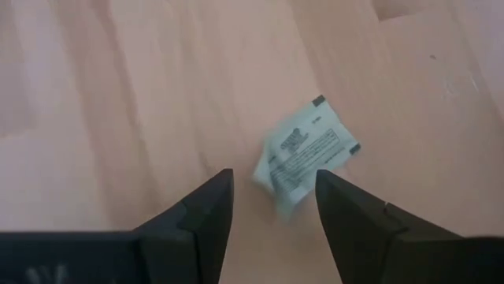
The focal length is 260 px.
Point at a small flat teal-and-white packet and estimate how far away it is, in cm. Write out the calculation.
Position in the image: (305, 154)
Edges: (264, 188), (338, 118)
Apparent span = √((338 − 264)² + (188 − 118)²) = 102 px
True span ≈ 5.2 cm
Distance = focal length × true span / apparent span = 260 × 5.2 / 102 = 13.3 cm
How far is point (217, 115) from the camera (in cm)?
12.8
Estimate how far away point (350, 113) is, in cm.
13.2
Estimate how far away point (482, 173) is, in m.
0.130
